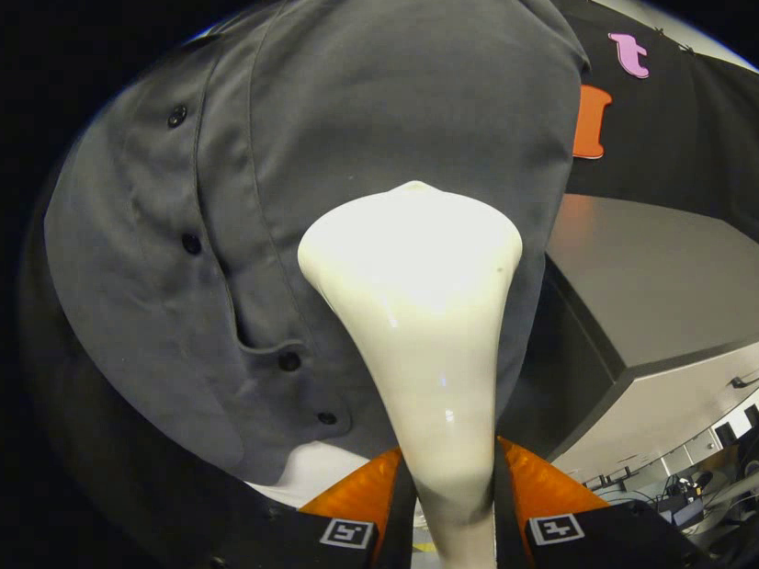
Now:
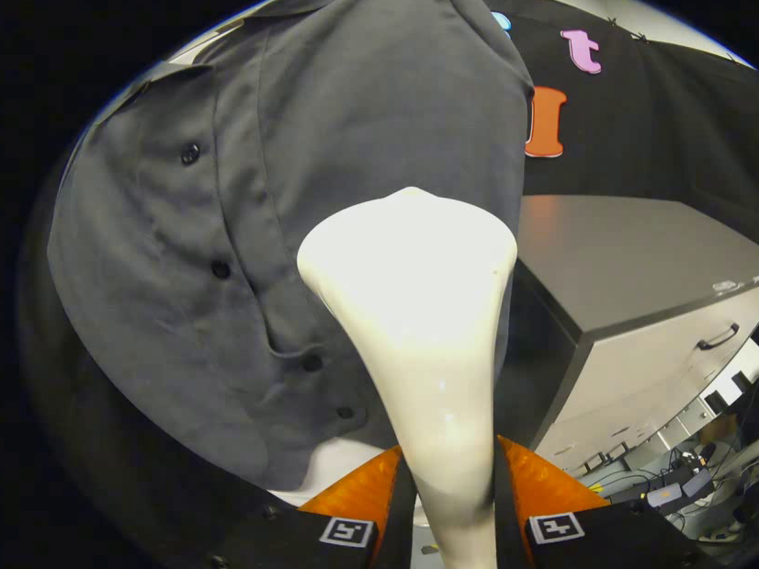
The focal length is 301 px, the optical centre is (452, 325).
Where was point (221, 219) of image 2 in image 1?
[195, 185]
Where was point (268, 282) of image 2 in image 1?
[243, 262]
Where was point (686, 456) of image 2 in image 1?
[683, 482]
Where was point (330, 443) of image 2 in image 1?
[310, 446]
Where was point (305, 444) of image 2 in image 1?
[283, 443]
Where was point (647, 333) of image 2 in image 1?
[688, 368]
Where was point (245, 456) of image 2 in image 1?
[219, 446]
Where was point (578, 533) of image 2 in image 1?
on the gripper
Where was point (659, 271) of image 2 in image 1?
[706, 295]
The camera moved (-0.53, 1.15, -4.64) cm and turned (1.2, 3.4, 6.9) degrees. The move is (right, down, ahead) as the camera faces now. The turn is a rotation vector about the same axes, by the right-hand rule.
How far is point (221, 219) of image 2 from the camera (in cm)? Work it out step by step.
Match in image 1: (195, 185)
Lens distortion: too large to triangulate
Depth: about 14.0 cm
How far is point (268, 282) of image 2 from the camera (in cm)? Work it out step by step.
Match in image 1: (243, 262)
Lens distortion: too large to triangulate
Depth: about 18.2 cm
